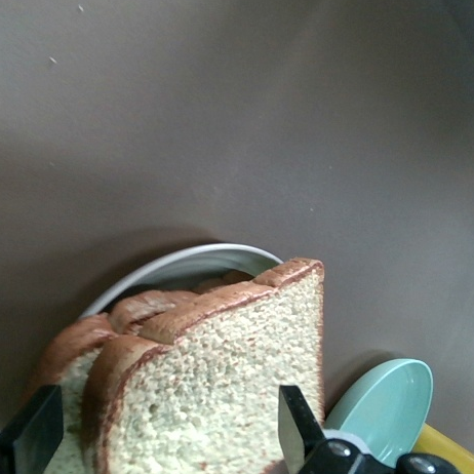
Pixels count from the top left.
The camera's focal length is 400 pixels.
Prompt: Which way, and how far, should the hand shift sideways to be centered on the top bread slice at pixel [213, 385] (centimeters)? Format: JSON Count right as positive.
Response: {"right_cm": 1.9}

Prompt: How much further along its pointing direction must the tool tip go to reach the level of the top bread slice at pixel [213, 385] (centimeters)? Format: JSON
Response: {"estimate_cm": 2.5}

